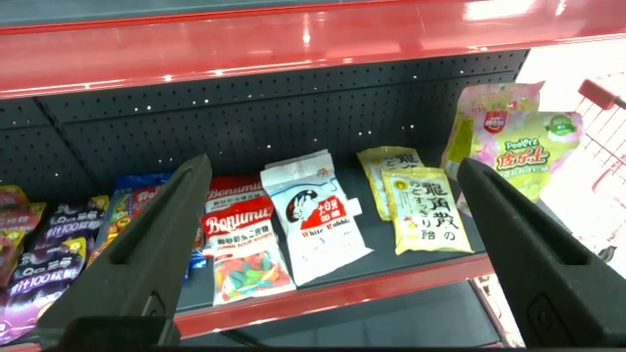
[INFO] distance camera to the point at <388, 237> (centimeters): 57.3
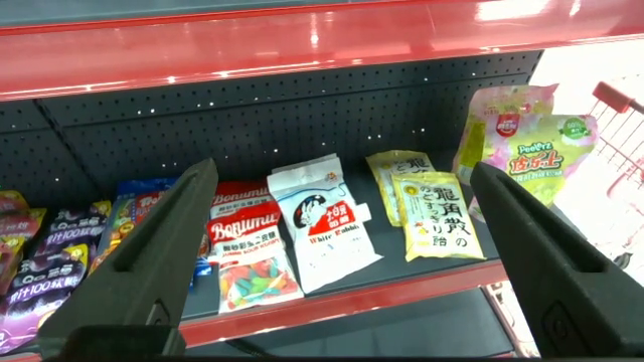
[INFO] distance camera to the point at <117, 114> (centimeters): 55.6
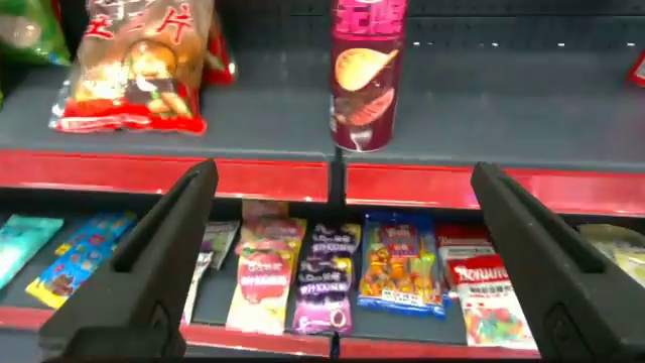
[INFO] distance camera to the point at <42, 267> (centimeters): 77.8
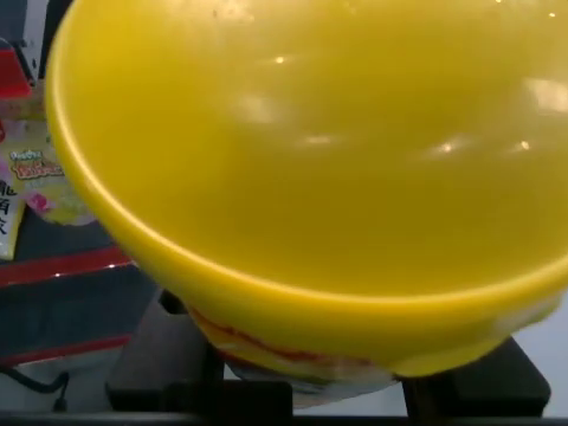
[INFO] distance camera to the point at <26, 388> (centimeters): 99.3
